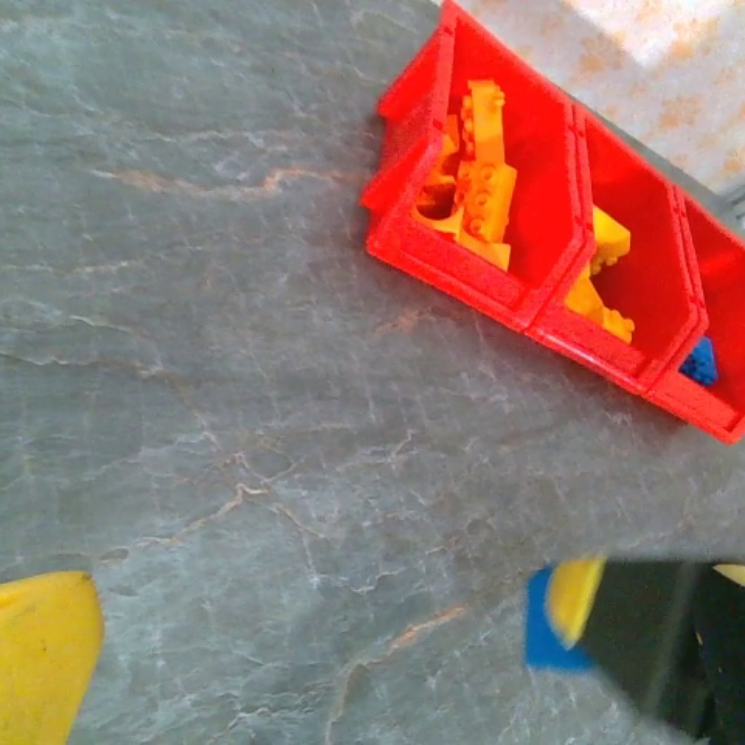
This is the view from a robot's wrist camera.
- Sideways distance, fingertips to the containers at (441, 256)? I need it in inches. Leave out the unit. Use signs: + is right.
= 1
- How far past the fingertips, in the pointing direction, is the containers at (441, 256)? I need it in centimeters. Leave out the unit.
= 28
